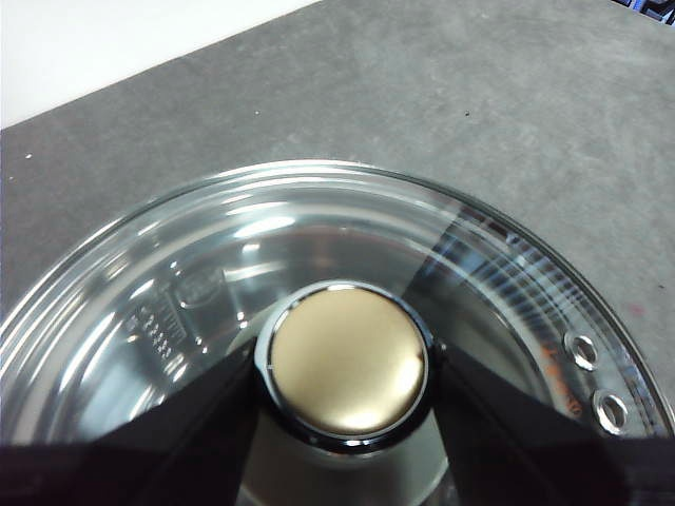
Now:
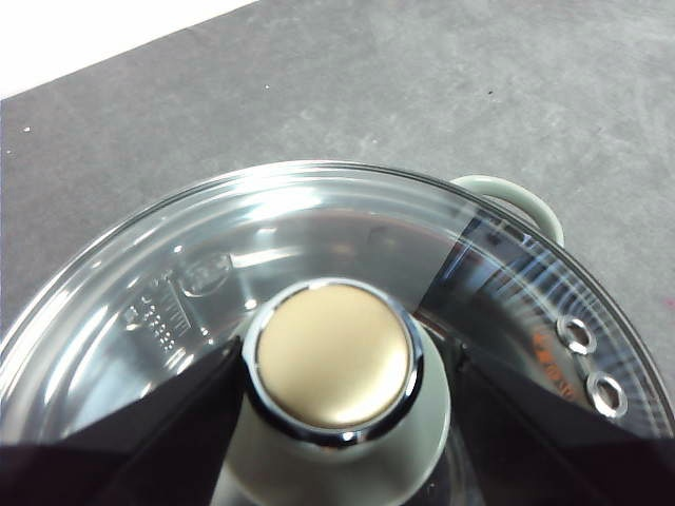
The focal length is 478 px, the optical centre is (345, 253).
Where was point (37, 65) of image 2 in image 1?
[37, 95]
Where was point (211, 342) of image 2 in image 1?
[205, 350]
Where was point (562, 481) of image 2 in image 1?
on the gripper
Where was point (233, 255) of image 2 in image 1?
[225, 270]
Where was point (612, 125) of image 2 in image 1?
[582, 143]
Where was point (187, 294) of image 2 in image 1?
[182, 305]
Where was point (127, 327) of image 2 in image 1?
[128, 334]
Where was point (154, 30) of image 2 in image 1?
[149, 60]
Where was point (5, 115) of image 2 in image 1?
[7, 142]
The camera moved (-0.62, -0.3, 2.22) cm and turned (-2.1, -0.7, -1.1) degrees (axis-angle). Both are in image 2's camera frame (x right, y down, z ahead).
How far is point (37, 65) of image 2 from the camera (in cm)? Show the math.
Same point in image 1: (37, 95)
Lens distortion: small
With the camera's turn undone = (37, 95) rotated by (2.1, 0.7, 1.1) degrees = (45, 71)
Parallax in x = 45 - 37 = 8 px, too small to triangulate
Estimated depth ≈ 47.0 cm
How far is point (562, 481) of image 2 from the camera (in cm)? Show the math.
Same point in image 1: it moves with the camera, so can't triangulate
Estimated depth ≈ 7.8 cm
